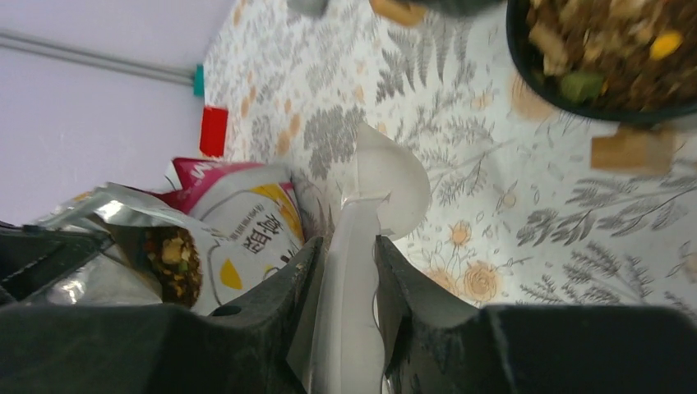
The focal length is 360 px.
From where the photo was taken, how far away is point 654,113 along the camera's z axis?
0.147 metres

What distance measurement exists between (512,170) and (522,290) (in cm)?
8.1

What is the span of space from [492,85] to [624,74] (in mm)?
101

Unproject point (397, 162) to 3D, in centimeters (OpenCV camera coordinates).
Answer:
(2.5, -2.1, 19.9)

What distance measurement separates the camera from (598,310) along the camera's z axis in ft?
0.109

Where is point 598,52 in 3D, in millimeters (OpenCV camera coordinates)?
(116, -70, 165)

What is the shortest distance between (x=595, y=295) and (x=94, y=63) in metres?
1.025

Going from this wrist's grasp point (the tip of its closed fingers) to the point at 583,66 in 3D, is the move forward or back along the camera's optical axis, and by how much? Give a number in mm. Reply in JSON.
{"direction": "forward", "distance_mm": 22}

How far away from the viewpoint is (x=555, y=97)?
17.4 centimetres

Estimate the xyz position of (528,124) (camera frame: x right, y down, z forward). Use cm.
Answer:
(11.7, -5.1, 23.5)

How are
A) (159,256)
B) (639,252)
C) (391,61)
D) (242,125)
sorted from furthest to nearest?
(242,125) > (159,256) > (391,61) > (639,252)

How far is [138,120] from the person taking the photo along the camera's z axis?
0.852 m

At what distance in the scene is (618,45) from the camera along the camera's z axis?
158mm

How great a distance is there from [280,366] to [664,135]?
7.98 inches

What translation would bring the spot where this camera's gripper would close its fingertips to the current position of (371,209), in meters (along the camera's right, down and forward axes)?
(0.010, -0.014, 0.022)

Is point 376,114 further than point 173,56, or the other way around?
point 173,56

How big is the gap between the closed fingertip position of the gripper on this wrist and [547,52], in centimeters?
14.3

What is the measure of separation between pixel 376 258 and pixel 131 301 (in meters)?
0.314

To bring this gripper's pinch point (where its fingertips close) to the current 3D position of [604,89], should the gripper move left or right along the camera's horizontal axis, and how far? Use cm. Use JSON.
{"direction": "right", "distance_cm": 12.0}

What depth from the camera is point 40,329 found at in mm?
32

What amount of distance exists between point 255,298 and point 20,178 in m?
0.877

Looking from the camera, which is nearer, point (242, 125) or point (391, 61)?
point (391, 61)

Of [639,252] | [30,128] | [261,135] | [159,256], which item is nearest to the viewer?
[639,252]

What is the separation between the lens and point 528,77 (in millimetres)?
182

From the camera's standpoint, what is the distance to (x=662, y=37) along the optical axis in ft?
0.477

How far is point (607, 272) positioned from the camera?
0.197 meters

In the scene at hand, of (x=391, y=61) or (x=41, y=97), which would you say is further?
(x=41, y=97)
